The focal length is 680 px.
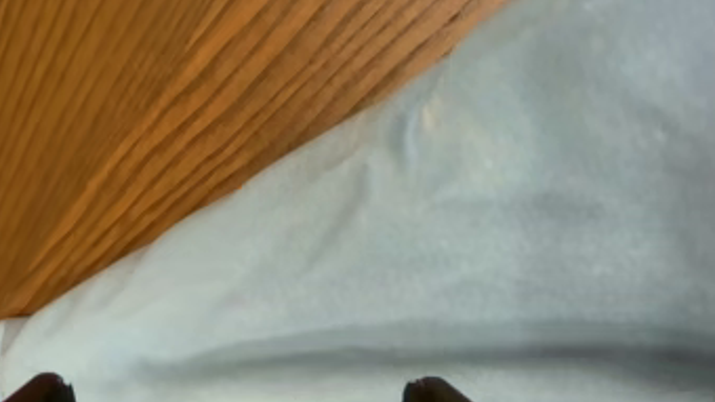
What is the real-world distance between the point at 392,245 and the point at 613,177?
7.0cm

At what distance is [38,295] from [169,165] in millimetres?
134

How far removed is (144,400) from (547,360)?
0.194 m

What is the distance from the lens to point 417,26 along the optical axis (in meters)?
0.212

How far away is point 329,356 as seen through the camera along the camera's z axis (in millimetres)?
257

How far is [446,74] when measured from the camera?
0.648 ft

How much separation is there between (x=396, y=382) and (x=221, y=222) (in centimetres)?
8.6

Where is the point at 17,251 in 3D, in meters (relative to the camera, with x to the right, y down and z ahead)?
(-0.183, 0.028, 0.345)

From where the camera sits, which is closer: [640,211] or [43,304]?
[640,211]

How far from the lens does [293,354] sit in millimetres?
266

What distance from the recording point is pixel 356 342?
25.0 centimetres

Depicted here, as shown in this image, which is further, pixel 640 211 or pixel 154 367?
pixel 154 367

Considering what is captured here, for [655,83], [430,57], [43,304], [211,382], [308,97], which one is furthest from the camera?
[43,304]

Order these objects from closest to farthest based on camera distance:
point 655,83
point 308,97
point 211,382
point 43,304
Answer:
point 655,83 → point 308,97 → point 211,382 → point 43,304

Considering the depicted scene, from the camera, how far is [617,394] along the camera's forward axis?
0.687 feet

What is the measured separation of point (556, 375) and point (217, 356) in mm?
138

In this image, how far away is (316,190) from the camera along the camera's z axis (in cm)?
23.5

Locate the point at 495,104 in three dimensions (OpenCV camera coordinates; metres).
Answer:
(0.036, -0.026, 0.193)

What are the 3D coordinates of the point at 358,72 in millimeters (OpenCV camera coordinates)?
(0, -42, 225)

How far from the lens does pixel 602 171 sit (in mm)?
193

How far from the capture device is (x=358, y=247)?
237 millimetres

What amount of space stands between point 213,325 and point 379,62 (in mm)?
132

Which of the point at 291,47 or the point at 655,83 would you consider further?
the point at 291,47
